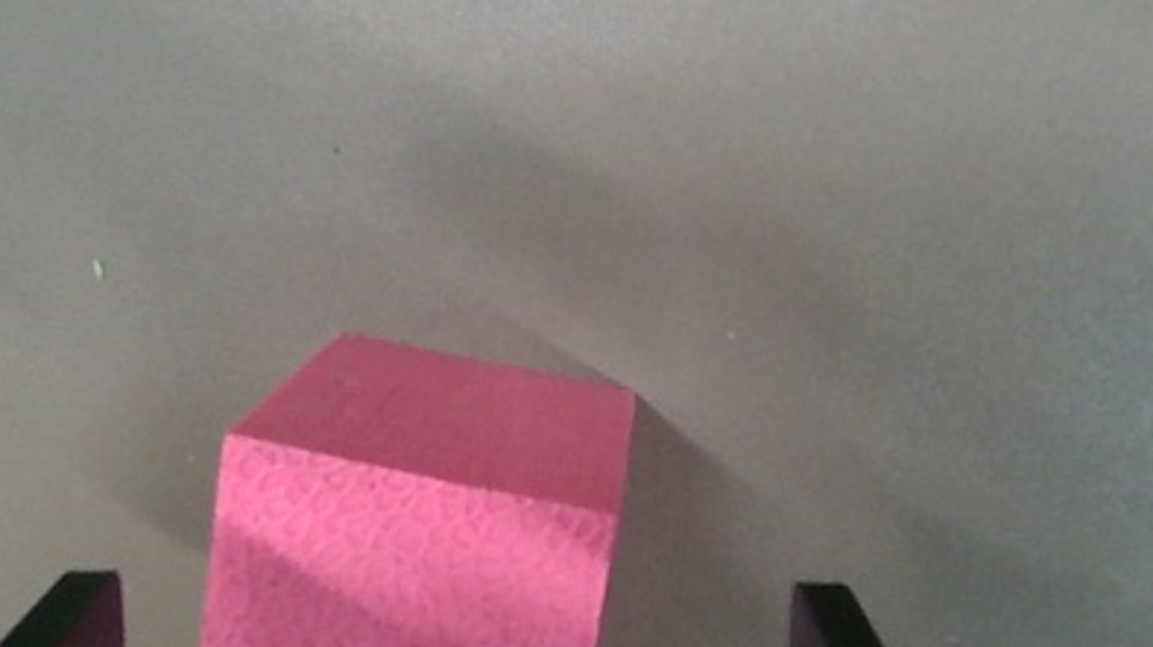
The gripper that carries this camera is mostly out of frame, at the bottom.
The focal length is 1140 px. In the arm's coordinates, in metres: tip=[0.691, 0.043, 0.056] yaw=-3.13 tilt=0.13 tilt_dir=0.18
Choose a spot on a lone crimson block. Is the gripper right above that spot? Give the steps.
Lone crimson block: pixel (419, 622)
Where the gripper would land: (462, 630)
Offset right in the picture ≈ -0.007 m
Offset up in the picture ≈ 0.001 m
Picture right, in the arm's axes = (cos(yaw), sin(yaw)) = (cos(-3.13), sin(-3.13)) = (-1.000, -0.012)
Picture up, in the arm's axes = (-sin(yaw), cos(yaw)) = (0.012, -1.000)
Move = offset right × picture right + offset up × picture up = -0.007 × (-1.000, -0.012) + 0.001 × (0.012, -1.000) = (0.007, -0.001) m
Goal = tip + move = (0.691, 0.043) + (0.007, -0.001) = (0.698, 0.042) m
Distance to move = √(0.007² + (-0.001)²) = 0.007 m
Lined up (within 0.02 m)? 0.007 < 0.02, so yes
